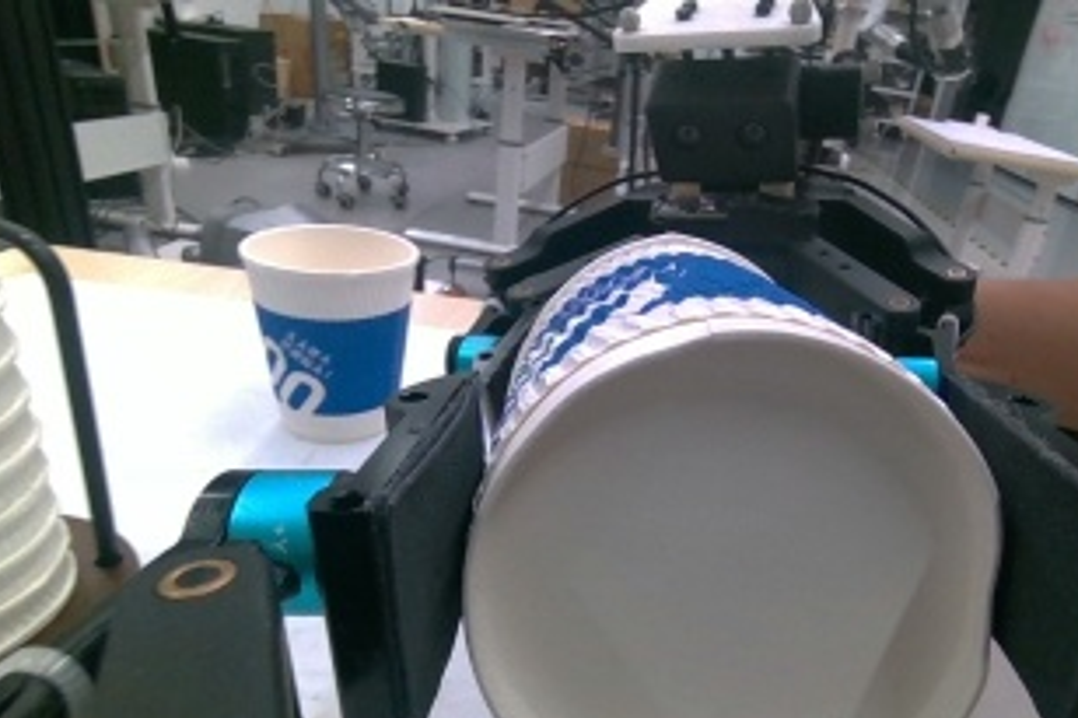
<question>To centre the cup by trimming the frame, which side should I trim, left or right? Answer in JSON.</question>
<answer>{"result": "right"}</answer>
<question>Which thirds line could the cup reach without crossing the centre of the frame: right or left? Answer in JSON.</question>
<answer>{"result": "left"}</answer>
